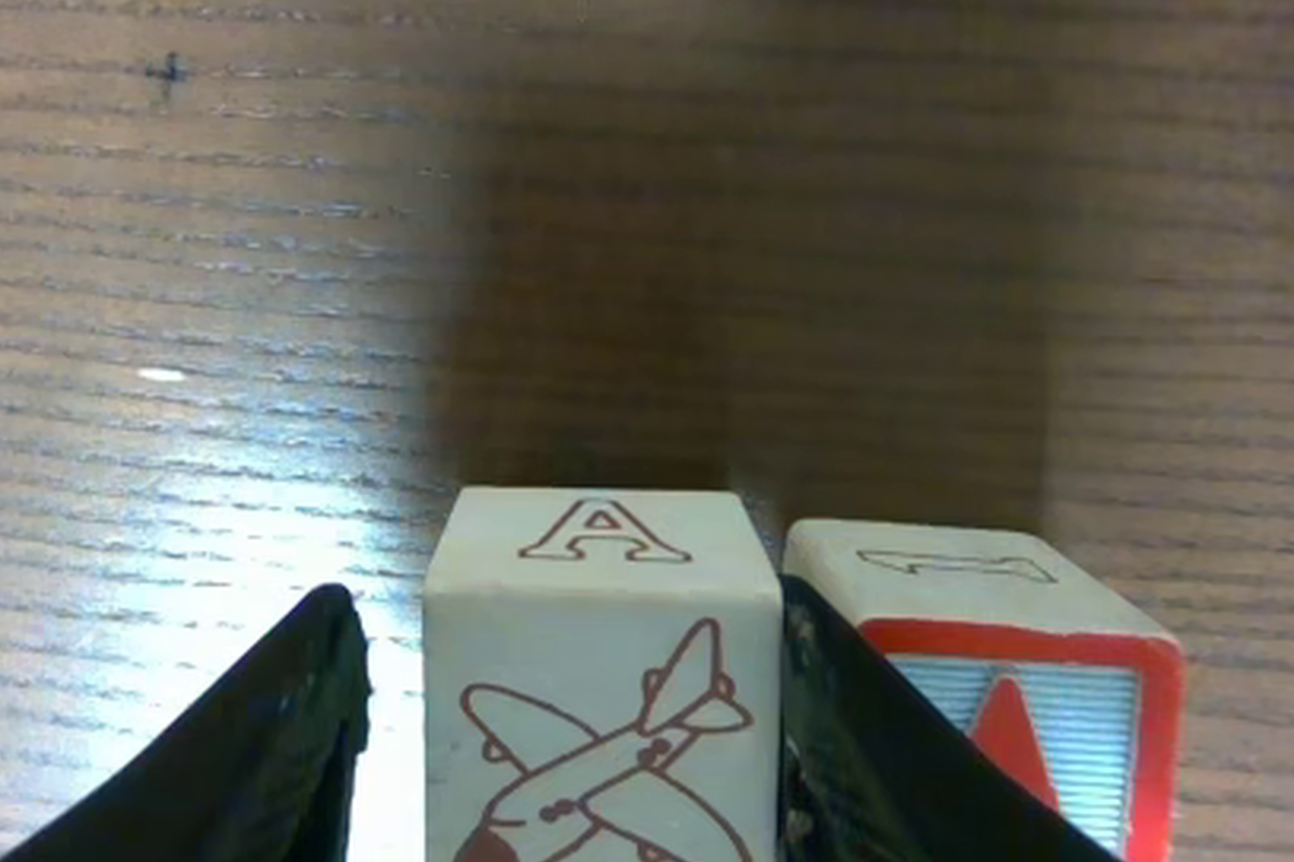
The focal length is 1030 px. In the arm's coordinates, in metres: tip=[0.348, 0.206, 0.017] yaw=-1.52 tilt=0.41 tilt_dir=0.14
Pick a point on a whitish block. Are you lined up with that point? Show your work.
Whitish block: pixel (604, 600)
Going straight down, the gripper lands at: (540, 670)
Gap right in the image ≈ 0.006 m
Gap up in the image ≈ 0.010 m
Image right, in the arm's axes = (cos(yaw), sin(yaw)) = (cos(-1.52), sin(-1.52)) = (0.051, -0.999)
Image up, in the arm's axes = (-sin(yaw), cos(yaw)) = (0.999, 0.051)
Move = gap right · image right + gap up · image up = 0.006 · (0.051, -0.999) + 0.010 · (0.999, 0.051) = (0.010, -0.005) m
Target = tip + move = (0.348, 0.206) + (0.010, -0.005) = (0.358, 0.201) m
Length of the move = √(0.010² + (-0.005)²) = 0.011 m
Lined up (within 0.02 m)? 0.011 < 0.02, so yes
